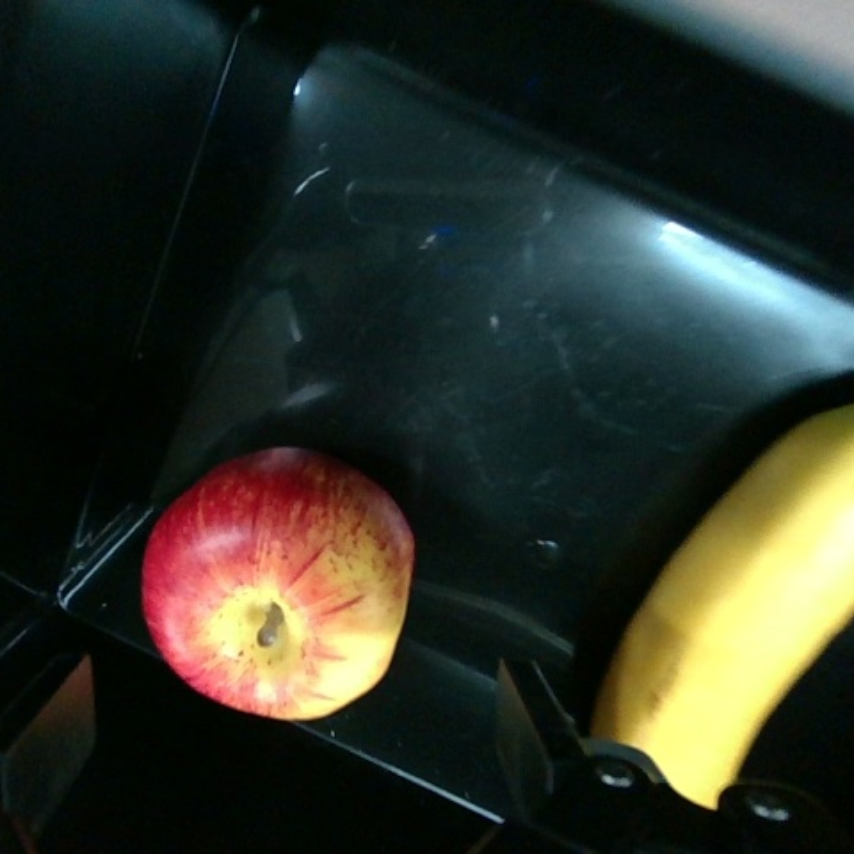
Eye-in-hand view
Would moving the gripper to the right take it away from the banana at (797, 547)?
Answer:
No
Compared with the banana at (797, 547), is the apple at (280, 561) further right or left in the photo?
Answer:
Left
